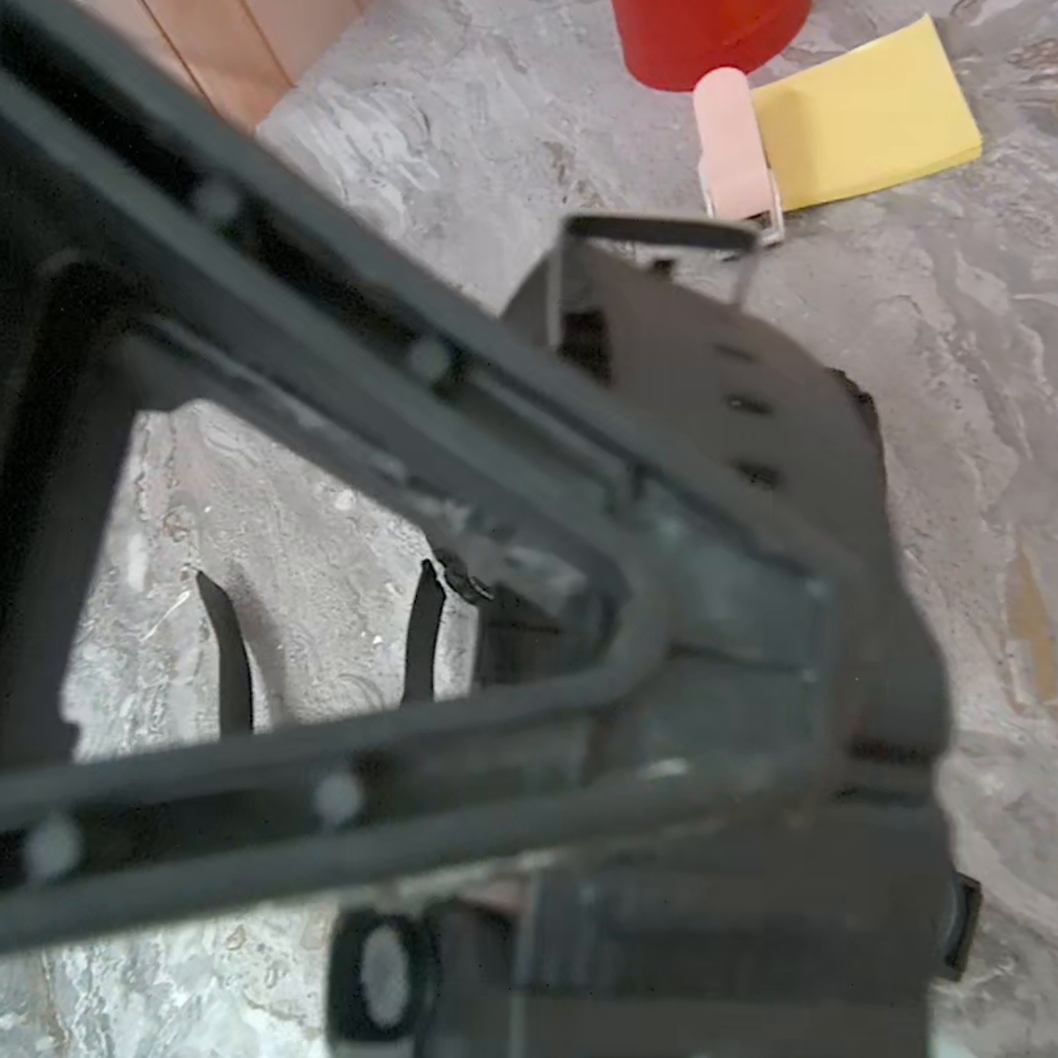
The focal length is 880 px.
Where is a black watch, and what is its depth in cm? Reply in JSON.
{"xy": [234, 667], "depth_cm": 37.3}
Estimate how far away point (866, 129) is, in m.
0.371
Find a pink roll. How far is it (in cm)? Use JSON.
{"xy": [733, 145], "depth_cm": 35.4}
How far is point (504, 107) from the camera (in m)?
0.477
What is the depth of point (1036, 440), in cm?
29.1
